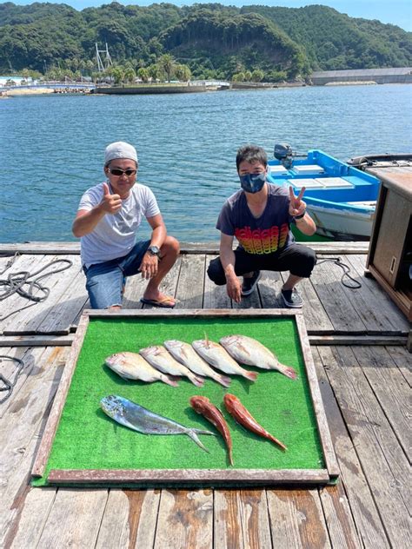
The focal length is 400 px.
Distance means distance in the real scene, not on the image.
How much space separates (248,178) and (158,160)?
60.7ft

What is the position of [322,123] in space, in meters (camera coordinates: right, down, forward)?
(9.49, -12.34, 32.50)

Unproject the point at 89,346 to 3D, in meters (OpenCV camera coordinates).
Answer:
(-0.79, 0.49, 2.71)

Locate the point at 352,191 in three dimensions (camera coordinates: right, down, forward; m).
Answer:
(3.02, -1.71, 8.20)

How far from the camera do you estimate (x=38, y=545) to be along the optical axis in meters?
1.76

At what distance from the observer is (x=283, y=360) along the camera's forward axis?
259 centimetres

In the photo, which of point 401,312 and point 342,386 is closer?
point 342,386

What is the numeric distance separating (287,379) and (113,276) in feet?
5.56

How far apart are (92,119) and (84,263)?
4208cm

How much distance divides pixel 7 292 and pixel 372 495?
3.52 metres

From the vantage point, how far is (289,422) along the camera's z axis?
2191 mm

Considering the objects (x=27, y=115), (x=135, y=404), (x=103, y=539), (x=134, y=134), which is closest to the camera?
(x=103, y=539)

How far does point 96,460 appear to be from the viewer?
2.02m

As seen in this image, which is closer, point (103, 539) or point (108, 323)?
point (103, 539)

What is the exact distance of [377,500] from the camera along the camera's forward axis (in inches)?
75.8

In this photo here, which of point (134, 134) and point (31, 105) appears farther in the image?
point (31, 105)

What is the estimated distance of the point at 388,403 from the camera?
2.53 meters

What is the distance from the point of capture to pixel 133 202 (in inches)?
135

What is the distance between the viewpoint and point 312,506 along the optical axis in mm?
1898

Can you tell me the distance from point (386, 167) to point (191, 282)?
8868 mm

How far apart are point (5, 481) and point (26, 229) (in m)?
11.5

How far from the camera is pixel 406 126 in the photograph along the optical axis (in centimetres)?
3025

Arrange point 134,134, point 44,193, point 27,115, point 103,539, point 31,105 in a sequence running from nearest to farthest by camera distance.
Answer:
point 103,539 → point 44,193 → point 134,134 → point 27,115 → point 31,105
